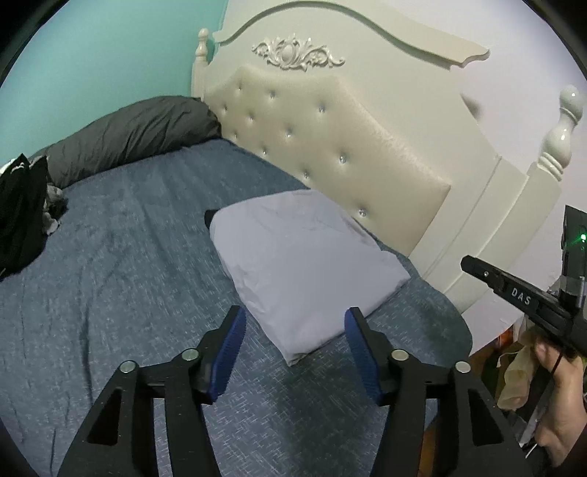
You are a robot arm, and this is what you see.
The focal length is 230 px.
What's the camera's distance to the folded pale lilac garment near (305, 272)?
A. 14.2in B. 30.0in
A
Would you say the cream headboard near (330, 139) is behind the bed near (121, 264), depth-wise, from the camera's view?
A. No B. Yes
B
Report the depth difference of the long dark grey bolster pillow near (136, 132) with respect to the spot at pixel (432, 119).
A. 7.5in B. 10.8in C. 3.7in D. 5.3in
B
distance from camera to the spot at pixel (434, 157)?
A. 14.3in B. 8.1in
A
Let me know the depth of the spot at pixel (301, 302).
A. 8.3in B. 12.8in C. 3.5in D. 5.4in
B
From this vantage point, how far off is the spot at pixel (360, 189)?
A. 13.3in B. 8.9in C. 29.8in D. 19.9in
D
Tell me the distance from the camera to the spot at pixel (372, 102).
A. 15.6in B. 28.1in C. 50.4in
A
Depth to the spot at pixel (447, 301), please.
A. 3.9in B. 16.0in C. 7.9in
B
